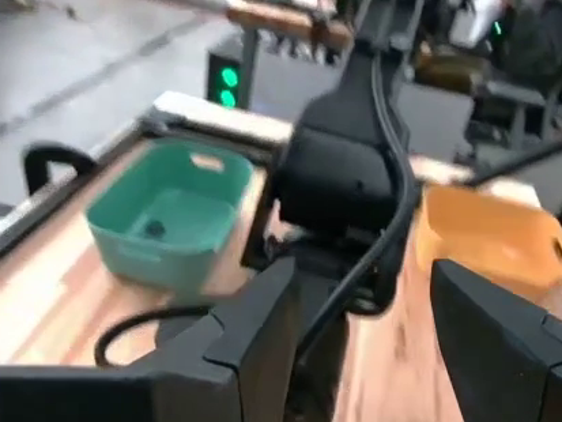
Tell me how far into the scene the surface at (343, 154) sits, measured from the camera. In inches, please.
9.2 inches.
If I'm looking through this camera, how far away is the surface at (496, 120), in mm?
Looks like 1899 millimeters.
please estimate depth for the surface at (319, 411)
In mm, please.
Close to 201 millimeters.
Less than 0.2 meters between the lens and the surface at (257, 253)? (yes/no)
No.
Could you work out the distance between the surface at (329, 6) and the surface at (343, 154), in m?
Somewhere around 1.712 meters.
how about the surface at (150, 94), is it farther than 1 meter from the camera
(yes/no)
Yes.
